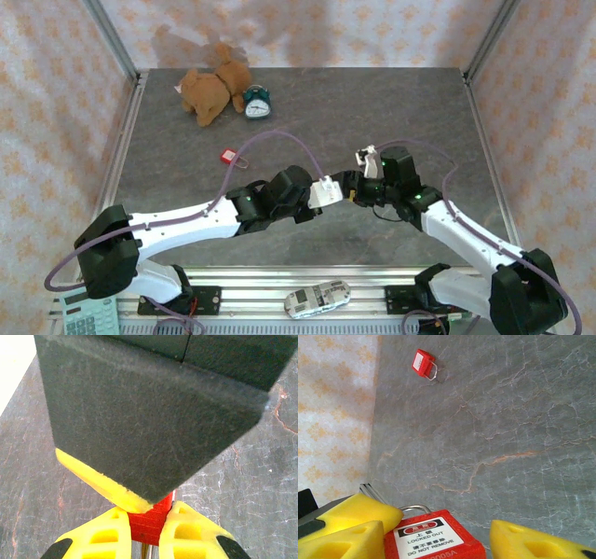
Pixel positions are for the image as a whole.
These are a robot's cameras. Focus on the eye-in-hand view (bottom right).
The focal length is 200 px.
How far does the red padlock @ [434, 550] lie from the point of view of this shot?
8.2cm
Work out how far left or right the red padlock @ [434, 550] is from the claw.
Left: 0.1cm
